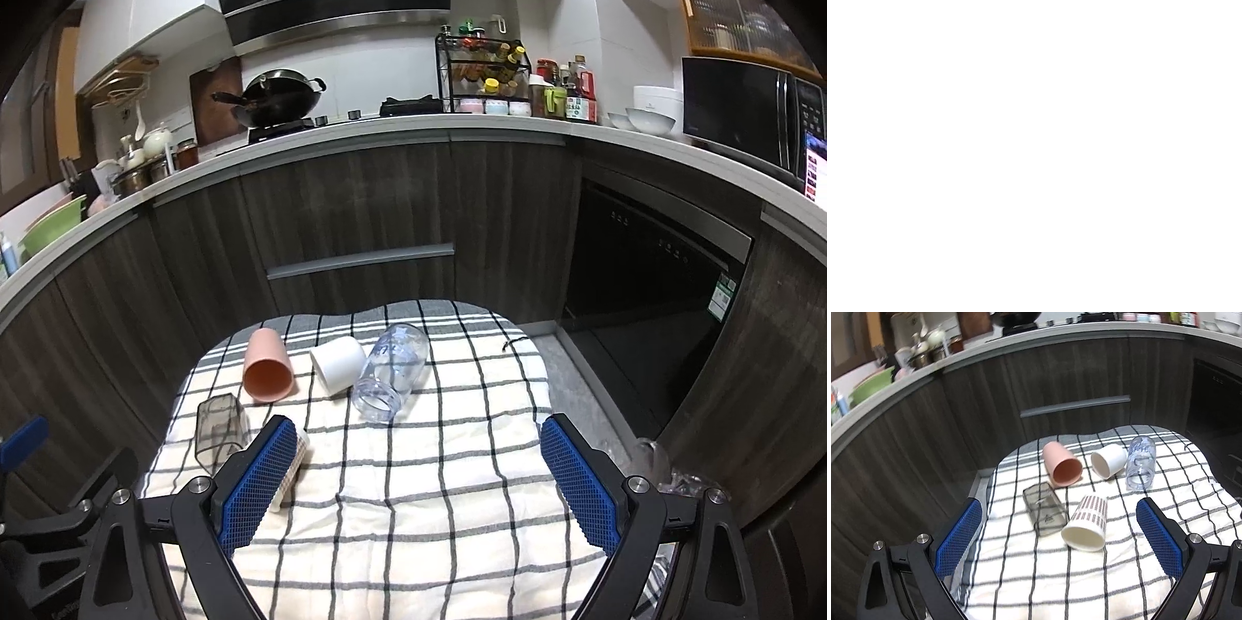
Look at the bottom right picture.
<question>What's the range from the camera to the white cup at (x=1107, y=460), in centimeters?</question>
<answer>39.1 centimeters</answer>
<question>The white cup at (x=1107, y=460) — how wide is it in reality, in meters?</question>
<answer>0.090 meters</answer>
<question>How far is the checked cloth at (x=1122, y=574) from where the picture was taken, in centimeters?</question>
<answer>23.9 centimeters</answer>
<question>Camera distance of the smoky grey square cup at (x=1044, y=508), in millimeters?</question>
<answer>324 millimeters</answer>
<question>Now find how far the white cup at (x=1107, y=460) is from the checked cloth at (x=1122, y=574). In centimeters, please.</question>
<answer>23.4 centimeters</answer>
